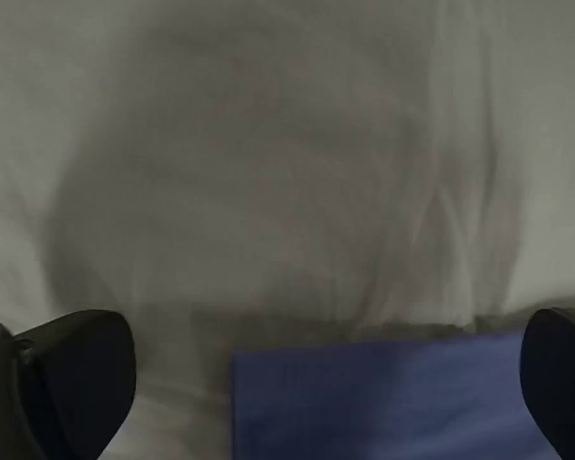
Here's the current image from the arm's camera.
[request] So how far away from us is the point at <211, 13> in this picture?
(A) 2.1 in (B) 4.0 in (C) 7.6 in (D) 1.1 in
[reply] (B) 4.0 in
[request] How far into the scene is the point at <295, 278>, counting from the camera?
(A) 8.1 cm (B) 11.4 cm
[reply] (B) 11.4 cm
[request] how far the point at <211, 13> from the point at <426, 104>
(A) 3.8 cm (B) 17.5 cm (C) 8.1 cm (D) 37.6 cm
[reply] (C) 8.1 cm
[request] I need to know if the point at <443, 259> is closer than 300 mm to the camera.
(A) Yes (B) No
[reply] (A) Yes
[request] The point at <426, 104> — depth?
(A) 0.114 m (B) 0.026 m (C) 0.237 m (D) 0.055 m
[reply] (A) 0.114 m
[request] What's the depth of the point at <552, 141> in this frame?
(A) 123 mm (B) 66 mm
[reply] (A) 123 mm
